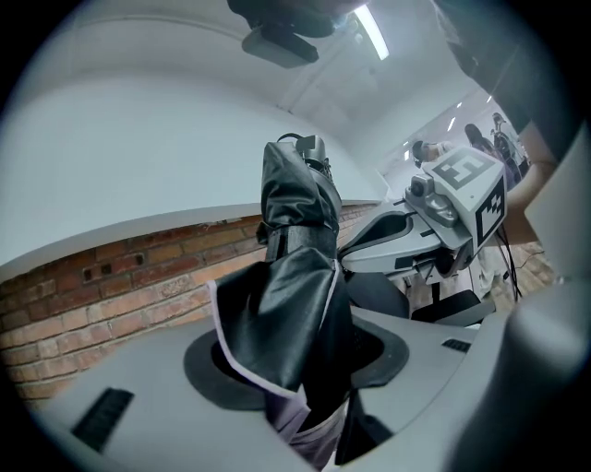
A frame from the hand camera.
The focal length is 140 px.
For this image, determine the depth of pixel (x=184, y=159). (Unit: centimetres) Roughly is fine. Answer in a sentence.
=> It's roughly 36cm from the lens.
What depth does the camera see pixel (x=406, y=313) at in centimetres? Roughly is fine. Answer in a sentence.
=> It's 62cm away.
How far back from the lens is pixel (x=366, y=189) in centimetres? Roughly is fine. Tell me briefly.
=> Maybe 169cm.
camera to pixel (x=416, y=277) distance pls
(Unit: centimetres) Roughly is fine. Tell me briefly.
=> About 169cm from the camera.
